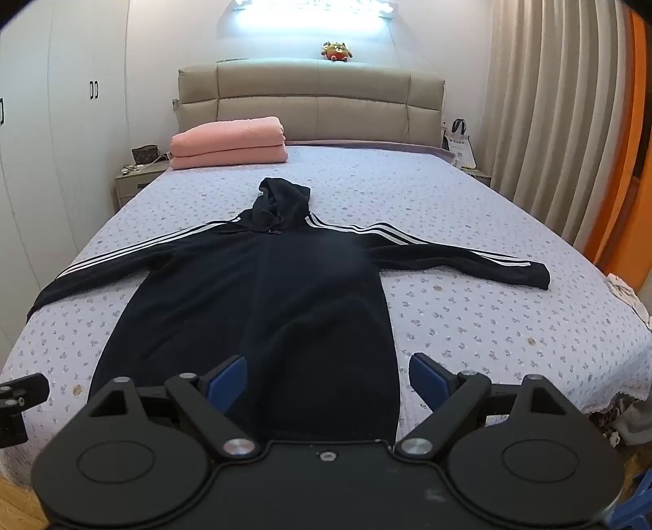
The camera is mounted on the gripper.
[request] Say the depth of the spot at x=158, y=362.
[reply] 41.2 cm
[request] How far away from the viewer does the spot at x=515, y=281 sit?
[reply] 65.8 cm
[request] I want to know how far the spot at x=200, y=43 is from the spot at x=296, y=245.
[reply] 210.4 cm
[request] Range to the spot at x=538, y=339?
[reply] 51.0 cm
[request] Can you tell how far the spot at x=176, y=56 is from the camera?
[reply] 157.2 cm
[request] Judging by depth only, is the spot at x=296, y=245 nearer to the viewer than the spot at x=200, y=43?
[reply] Yes
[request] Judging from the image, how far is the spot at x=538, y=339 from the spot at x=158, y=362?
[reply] 70.1 cm
